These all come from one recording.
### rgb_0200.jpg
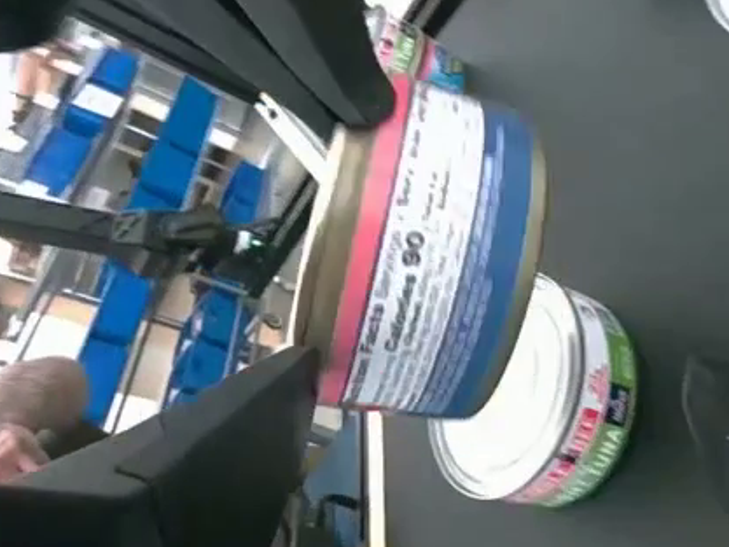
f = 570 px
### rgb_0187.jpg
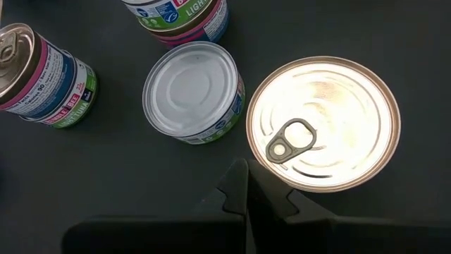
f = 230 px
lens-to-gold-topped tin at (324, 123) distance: 137 millimetres
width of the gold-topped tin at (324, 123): 85 millimetres
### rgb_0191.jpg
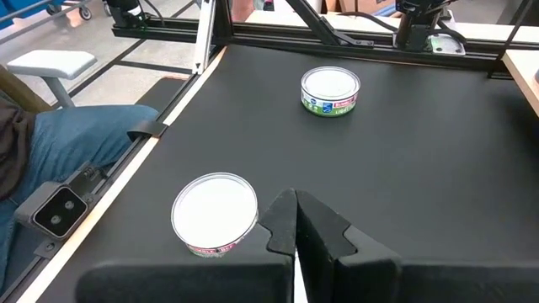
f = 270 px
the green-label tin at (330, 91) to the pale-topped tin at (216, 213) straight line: 236 millimetres
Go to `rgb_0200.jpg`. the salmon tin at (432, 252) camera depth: 107 millimetres
